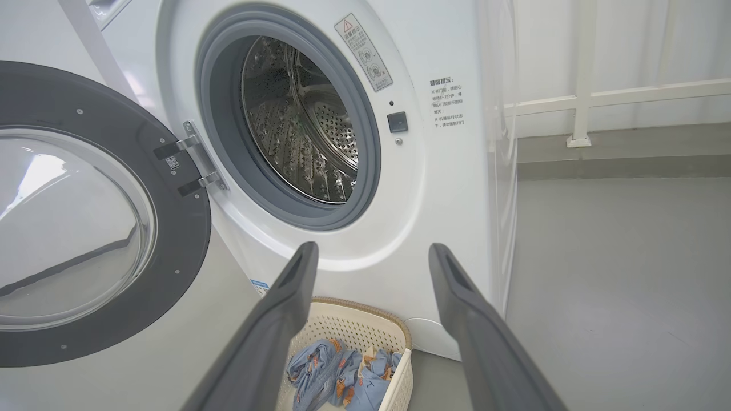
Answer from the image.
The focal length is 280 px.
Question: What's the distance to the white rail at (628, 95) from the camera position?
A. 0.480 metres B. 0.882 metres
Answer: B

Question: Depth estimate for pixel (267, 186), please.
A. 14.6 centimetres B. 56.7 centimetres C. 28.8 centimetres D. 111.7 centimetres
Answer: B

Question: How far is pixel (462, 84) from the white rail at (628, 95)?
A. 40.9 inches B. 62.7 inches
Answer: A

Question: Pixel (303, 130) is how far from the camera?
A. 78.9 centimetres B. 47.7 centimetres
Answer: A

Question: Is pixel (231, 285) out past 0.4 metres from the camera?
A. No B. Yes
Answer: B

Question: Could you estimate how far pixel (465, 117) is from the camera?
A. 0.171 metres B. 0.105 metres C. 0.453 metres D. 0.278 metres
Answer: D

